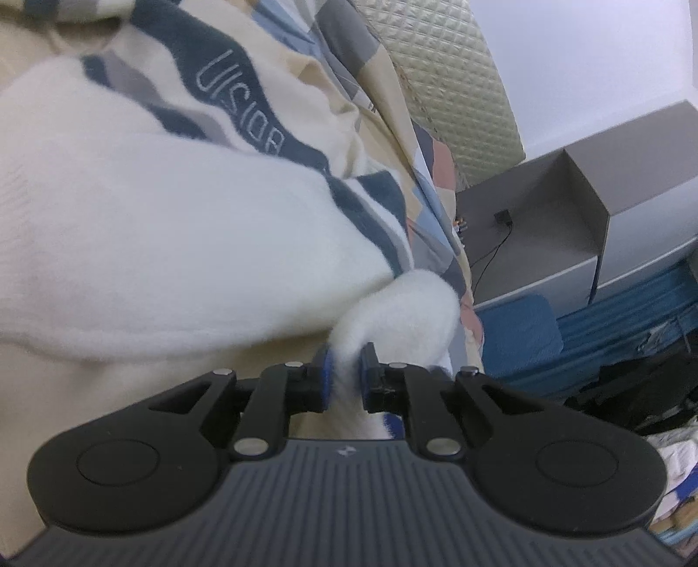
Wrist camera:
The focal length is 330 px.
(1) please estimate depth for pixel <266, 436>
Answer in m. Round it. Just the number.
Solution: 0.06
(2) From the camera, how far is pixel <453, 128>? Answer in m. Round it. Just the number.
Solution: 1.22
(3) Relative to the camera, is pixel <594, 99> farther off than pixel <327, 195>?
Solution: yes
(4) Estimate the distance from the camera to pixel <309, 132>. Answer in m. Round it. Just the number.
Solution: 0.40
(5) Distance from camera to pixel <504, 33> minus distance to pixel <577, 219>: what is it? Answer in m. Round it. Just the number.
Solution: -0.52
